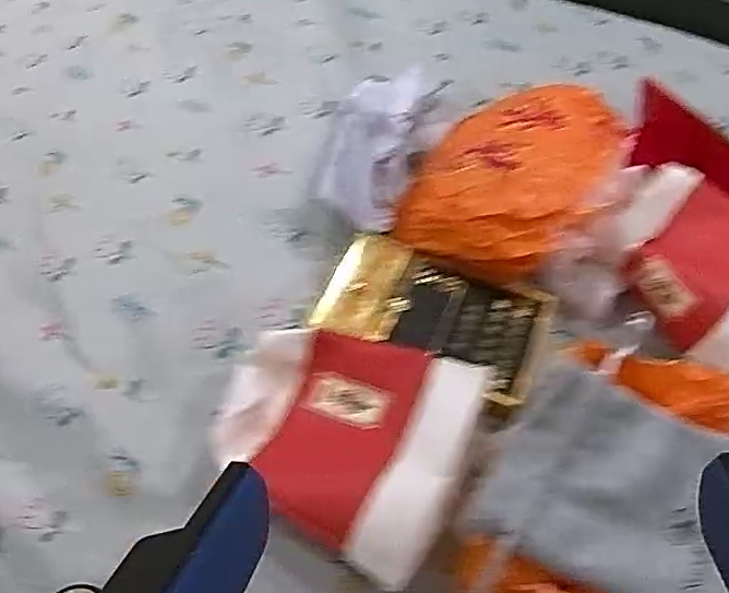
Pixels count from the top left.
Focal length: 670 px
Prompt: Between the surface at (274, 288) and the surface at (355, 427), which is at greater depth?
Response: surface at (274, 288)

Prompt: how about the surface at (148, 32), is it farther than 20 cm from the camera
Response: yes

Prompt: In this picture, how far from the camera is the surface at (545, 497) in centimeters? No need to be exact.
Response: 20

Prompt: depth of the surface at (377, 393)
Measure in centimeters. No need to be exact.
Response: 24

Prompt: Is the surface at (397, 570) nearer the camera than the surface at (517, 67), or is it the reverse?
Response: surface at (397, 570)

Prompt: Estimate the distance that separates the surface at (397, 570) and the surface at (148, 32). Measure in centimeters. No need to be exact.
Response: 38

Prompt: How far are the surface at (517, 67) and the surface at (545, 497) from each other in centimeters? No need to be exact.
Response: 28

